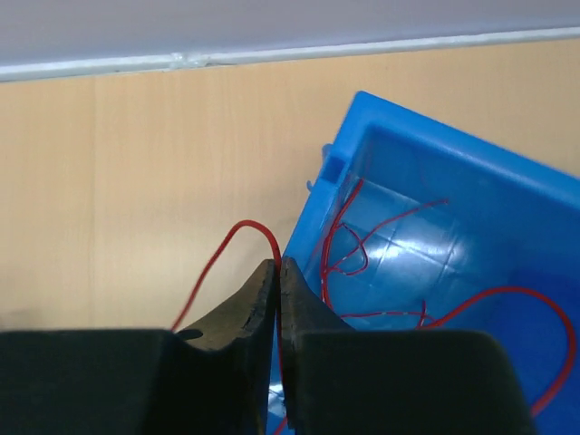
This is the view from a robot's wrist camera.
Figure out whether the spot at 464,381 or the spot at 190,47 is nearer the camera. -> spot at 464,381
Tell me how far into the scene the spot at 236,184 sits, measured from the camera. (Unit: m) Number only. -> 0.275
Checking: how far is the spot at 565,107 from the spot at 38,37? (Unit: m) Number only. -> 0.384
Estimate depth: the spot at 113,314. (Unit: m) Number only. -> 0.279
